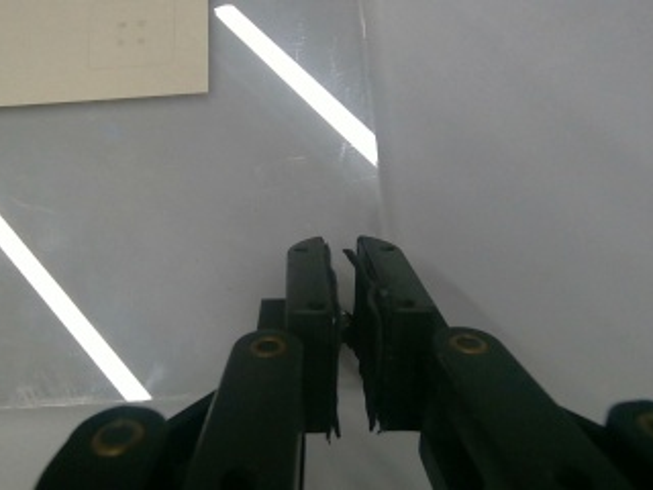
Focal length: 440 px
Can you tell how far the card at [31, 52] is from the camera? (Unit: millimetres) approximately 132 mm
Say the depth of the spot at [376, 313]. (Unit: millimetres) approximately 81 mm
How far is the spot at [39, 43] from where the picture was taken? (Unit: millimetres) approximately 133 mm
